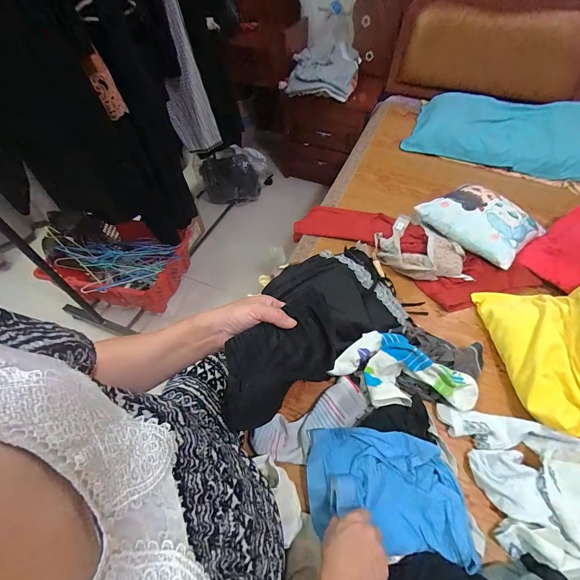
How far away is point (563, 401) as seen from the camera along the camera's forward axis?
568mm

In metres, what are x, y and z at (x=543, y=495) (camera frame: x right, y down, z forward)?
(0.451, 0.365, 0.527)

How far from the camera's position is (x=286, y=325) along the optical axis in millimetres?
401

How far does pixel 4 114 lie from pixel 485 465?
1.491 m

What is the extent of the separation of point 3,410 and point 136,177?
105.8cm

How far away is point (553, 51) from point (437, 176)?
2.609 feet

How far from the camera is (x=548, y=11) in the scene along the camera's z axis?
1190 mm

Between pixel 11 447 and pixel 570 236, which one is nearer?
pixel 11 447

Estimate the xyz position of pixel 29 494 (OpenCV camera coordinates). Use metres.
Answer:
(-0.144, 0.113, 0.164)

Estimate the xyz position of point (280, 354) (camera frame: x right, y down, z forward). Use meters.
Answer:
(-0.015, 0.097, 0.444)

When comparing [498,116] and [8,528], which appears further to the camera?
[498,116]

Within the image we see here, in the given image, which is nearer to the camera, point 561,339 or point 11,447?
point 11,447

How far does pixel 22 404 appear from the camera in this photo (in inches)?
7.54

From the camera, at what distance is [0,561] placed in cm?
14.2

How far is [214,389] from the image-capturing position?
574 millimetres

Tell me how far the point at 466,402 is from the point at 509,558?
0.804 ft

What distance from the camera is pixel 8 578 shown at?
0.460 ft

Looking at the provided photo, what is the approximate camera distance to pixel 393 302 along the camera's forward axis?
0.715 meters

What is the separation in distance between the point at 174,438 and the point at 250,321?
16.0 centimetres

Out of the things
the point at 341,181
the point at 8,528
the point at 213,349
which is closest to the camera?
the point at 8,528

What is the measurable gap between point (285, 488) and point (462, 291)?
0.650 metres

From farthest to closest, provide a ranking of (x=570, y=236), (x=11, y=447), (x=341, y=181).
(x=341, y=181) → (x=570, y=236) → (x=11, y=447)

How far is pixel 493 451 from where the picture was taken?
56.8 centimetres
